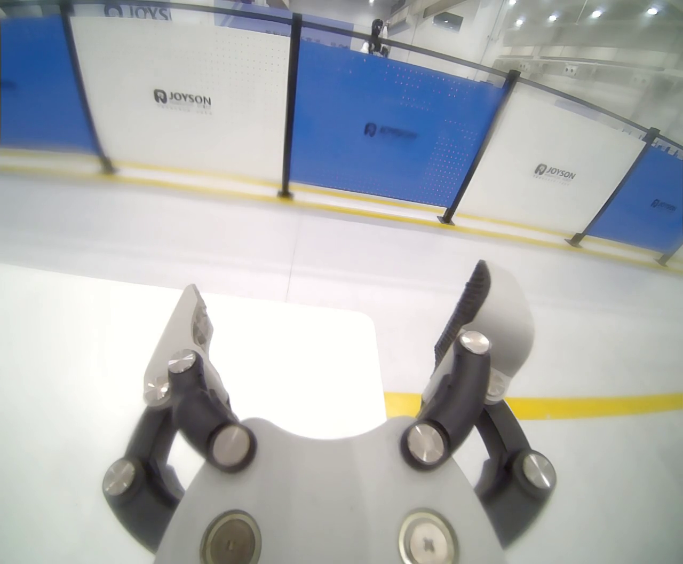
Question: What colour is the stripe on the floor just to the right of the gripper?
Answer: Yellow

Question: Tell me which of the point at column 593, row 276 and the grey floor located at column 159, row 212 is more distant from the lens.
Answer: point at column 593, row 276

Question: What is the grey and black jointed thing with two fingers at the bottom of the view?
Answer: It is a two-fingered robotic gripper.

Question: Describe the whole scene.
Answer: An open two-fingered gripper reaches over a plain white surface in a bright, large indoor space. Beyond it is a pale floor with yellow lines, bordered by a row of blue and white panels held between black posts. Ceiling lights shine in the background.

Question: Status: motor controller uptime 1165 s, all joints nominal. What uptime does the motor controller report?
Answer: The motor controller reports an uptime of 1165 s.

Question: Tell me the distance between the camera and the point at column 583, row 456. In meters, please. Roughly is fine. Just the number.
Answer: 1.0

